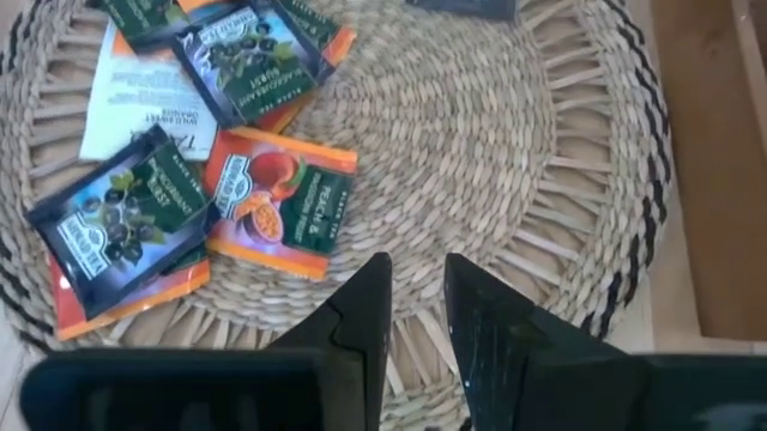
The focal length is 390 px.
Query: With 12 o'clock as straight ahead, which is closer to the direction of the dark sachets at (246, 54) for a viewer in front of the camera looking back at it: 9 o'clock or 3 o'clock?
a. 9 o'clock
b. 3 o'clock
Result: b
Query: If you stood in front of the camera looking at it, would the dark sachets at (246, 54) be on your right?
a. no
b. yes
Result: b
